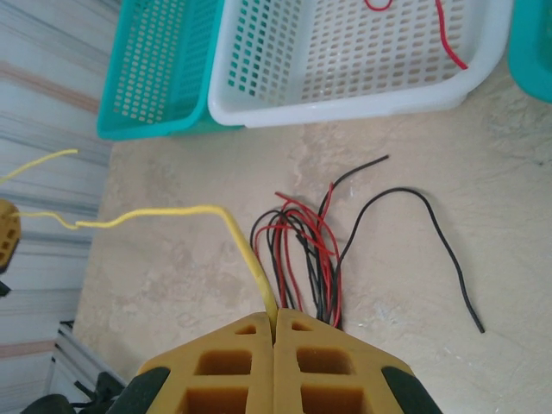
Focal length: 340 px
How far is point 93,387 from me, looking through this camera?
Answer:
23.7 inches
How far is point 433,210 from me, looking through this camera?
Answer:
11.9 inches
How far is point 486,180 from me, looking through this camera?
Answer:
11.1 inches
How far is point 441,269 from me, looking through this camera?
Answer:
11.5 inches
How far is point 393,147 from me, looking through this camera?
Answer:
13.2 inches
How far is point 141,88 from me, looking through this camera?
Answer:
22.1 inches
